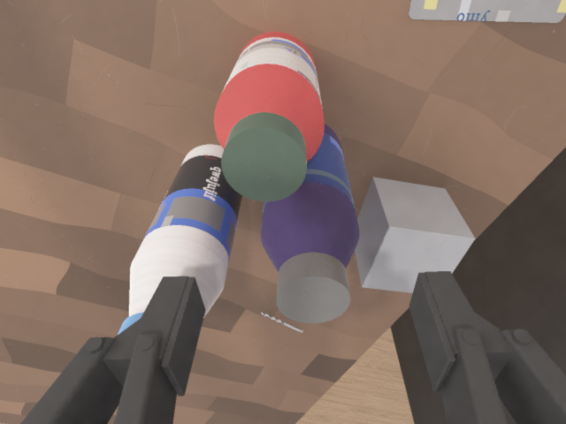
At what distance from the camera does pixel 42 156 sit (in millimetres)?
248

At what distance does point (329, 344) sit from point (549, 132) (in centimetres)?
28.7

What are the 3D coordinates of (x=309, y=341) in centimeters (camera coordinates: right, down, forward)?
(2.9, 14.2, 38.2)

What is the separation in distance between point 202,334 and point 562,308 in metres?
0.545

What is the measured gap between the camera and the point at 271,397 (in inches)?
18.26

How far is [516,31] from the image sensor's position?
0.617ft

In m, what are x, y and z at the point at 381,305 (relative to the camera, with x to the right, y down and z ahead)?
(0.098, 0.093, 0.341)

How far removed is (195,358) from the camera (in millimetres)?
406

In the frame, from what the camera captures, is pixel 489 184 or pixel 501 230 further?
pixel 501 230

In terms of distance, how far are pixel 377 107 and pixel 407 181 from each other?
0.209 feet

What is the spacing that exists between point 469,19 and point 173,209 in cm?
18.9

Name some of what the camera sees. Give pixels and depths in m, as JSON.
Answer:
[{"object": "bottle", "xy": [314, 238], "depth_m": 0.146}, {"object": "block", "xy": [408, 234], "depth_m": 0.208}]

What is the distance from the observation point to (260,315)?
35.5cm

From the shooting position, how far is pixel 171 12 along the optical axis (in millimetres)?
191

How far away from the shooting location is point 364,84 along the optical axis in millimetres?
210

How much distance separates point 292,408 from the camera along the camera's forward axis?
0.484 m
